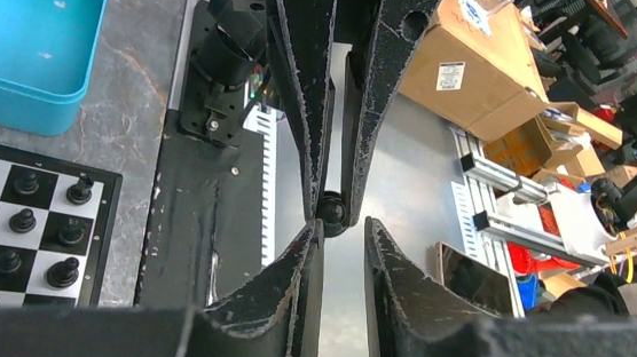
When laying out callouts, which side of the black pawn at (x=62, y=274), right or left, is farther from the gripper?
[A] right
[B] left
Answer: B
In a selfie-style mirrored version of this photo, is the black pawn on the left side?
[A] yes
[B] no
Answer: B
To lose sight of the chessboard at (x=45, y=208) as quickly as possible by panning, which way should the camera go, right or left?
[A] left
[B] right
Answer: B
